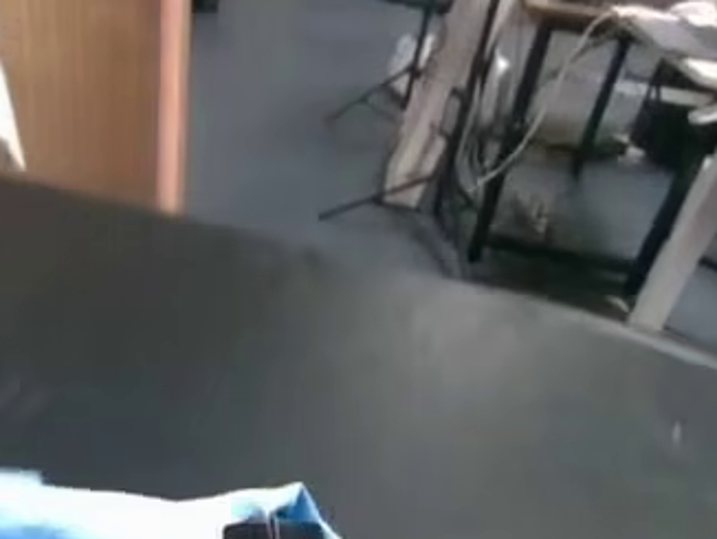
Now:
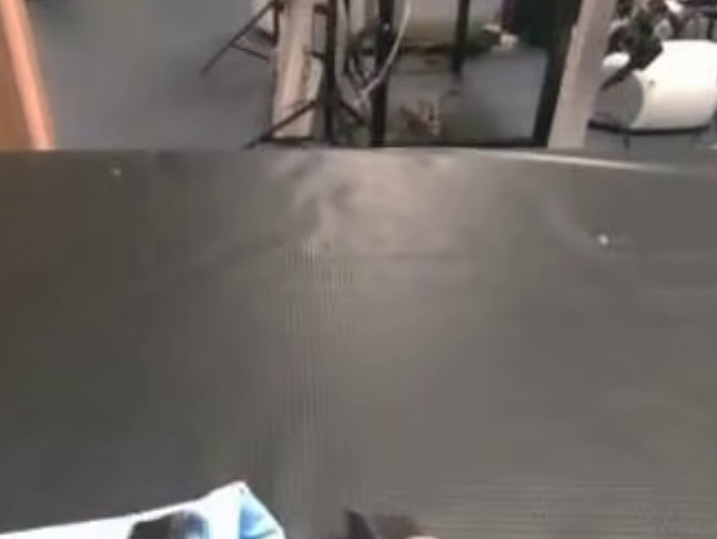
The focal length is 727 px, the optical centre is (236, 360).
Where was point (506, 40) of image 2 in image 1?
[633, 153]
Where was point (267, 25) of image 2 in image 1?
[400, 88]
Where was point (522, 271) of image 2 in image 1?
[593, 445]
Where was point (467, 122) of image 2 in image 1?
[574, 228]
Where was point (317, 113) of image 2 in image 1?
[430, 186]
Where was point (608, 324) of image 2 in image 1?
[656, 513]
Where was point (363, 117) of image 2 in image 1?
[474, 202]
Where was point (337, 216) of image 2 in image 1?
[444, 349]
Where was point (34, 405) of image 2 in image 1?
[170, 462]
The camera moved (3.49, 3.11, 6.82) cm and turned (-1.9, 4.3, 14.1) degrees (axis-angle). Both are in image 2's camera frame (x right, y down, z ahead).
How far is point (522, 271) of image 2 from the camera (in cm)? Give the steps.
In image 1: (593, 445)
Lens distortion: small
Without the rotation = (593, 445) rotated by (1.9, -4.3, -14.1) degrees = (534, 339)
Parallax in y = 339 - 271 = 68 px
Pixels from centre = 339 - 360 = -21 px
Depth = (focal length × move down - pixels from centre × move ahead) / parallax = (727 × 3.11 - (-21) × 6.82) / 68 = (2260.97 - (-143.22)) / 68 = 2404.19 / 68 = 35.4 cm
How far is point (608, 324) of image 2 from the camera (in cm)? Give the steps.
In image 1: (656, 513)
Lens distortion: small
Without the rotation = (656, 513) rotated by (1.9, -4.3, -14.1) degrees = (605, 387)
Parallax in y = 387 - 324 = 63 px
Pixels from centre = 387 - 360 = 27 px
Depth = (focal length × move down - pixels from centre × move ahead) / parallax = (727 × 3.11 - 27 × 6.82) / 63 = (2260.97 - 184.14) / 63 = 2076.83 / 63 = 33.0 cm
